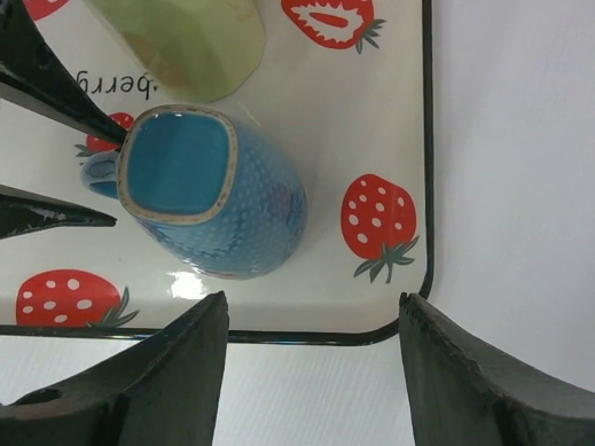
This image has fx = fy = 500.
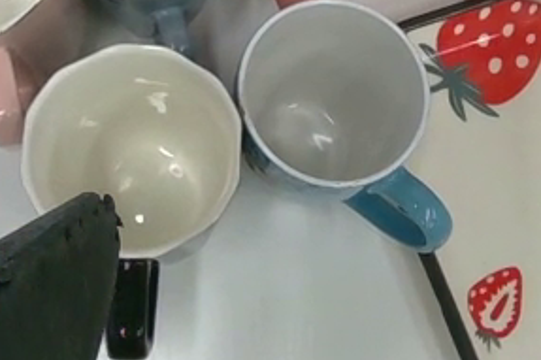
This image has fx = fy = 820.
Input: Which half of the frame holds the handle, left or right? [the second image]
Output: right
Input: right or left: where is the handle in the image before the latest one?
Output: left
